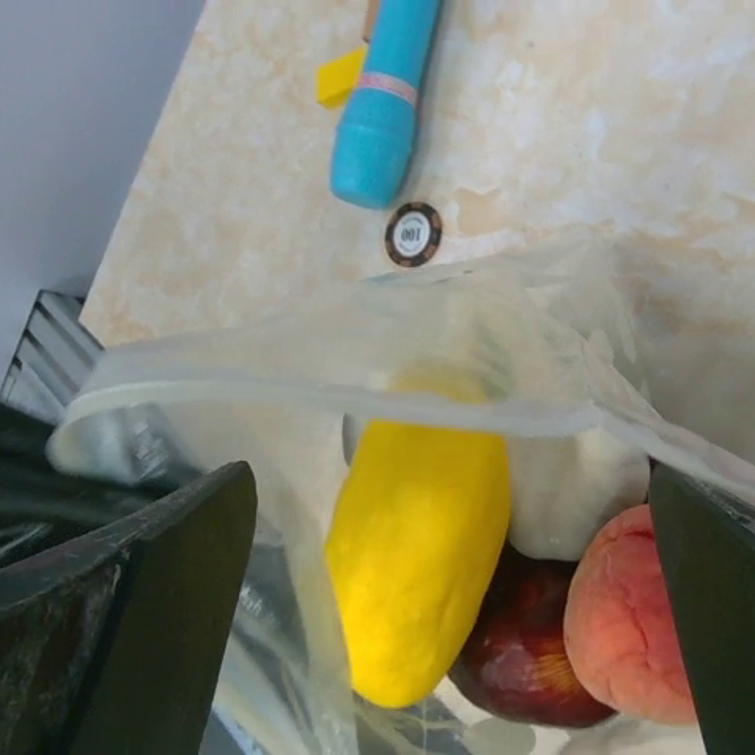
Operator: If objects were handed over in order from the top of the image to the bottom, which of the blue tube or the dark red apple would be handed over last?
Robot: the dark red apple
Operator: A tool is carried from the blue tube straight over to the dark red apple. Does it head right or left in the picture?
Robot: right
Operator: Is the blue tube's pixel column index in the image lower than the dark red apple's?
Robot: yes
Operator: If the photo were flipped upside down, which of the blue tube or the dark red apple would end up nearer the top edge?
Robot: the dark red apple
